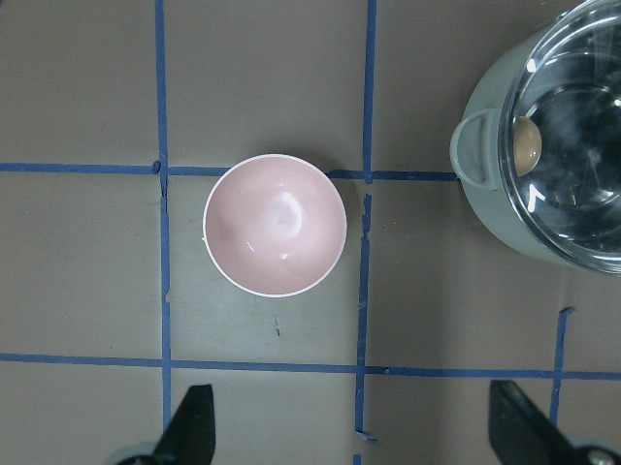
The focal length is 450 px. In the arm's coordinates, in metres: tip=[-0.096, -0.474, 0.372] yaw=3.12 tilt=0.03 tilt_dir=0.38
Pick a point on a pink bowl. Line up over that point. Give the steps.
Pink bowl: pixel (275, 222)
Spot straight below the gripper: (331, 252)
Offset right in the image ≈ -0.065 m
Offset up in the image ≈ 0.030 m
Image right, in the arm's axes = (cos(yaw), sin(yaw)) = (cos(3.12), sin(3.12)) = (-1.000, 0.022)
Image up, in the arm's axes = (-sin(yaw), cos(yaw)) = (-0.022, -1.000)
Move = offset right × image right + offset up × image up = -0.065 × (-1.000, 0.022) + 0.030 × (-0.022, -1.000) = (0.064, -0.031) m
New position = tip + move = (-0.096, -0.474) + (0.064, -0.031) = (-0.032, -0.505) m
Length of the move = √(0.064² + (-0.031)²) = 0.071 m
Lined up already (within 0.02 m)? 0.071 ≥ 0.02, so no
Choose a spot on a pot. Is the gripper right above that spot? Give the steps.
Pot: pixel (536, 142)
Spot straight below the gripper: (331, 252)
Offset right in the image ≈ 0.201 m
Offset up in the image ≈ 0.113 m
Image right, in the arm's axes = (cos(yaw), sin(yaw)) = (cos(3.12), sin(3.12)) = (-1.000, 0.022)
Image up, in the arm's axes = (-sin(yaw), cos(yaw)) = (-0.022, -1.000)
Move = offset right × image right + offset up × image up = 0.201 × (-1.000, 0.022) + 0.113 × (-0.022, -1.000) = (-0.203, -0.109) m
New position = tip + move = (-0.096, -0.474) + (-0.203, -0.109) = (-0.299, -0.583) m
Length of the move = √((-0.203)² + (-0.109)²) = 0.230 m
Lined up (within 0.02 m)? 0.230 ≥ 0.02, so no
